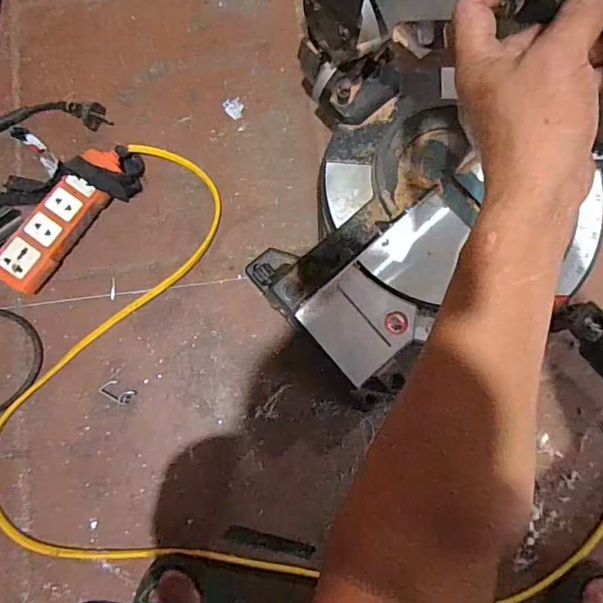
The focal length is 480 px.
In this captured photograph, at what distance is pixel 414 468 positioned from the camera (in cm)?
26.5

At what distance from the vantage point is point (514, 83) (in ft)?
0.802

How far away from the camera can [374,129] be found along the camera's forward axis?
0.555m

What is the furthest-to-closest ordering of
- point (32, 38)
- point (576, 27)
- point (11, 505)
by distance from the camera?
point (32, 38) > point (11, 505) > point (576, 27)

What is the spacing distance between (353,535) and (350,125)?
0.436 metres

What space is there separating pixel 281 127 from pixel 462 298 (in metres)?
0.447

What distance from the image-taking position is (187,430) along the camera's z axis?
1.880ft

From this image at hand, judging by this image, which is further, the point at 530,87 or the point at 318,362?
the point at 318,362

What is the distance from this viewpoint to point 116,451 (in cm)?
57.0

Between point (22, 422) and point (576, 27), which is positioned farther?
point (22, 422)

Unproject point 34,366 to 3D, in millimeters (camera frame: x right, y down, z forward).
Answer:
(-324, 77, 569)

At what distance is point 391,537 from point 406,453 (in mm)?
41

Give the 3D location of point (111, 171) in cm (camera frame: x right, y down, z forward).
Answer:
(-23.8, -16.3, 57.4)

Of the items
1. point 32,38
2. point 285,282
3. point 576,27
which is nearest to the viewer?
point 576,27

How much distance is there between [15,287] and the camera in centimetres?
55.1

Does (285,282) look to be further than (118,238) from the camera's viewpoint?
No

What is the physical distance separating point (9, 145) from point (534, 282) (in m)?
0.642

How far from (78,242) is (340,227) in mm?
325

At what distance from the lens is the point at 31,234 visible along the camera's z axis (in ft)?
1.781

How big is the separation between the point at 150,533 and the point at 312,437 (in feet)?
0.700

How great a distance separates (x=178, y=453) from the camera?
1.873 feet

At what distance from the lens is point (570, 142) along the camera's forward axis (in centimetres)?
24.1

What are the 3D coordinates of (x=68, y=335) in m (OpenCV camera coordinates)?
(-0.290, 0.042, 0.585)
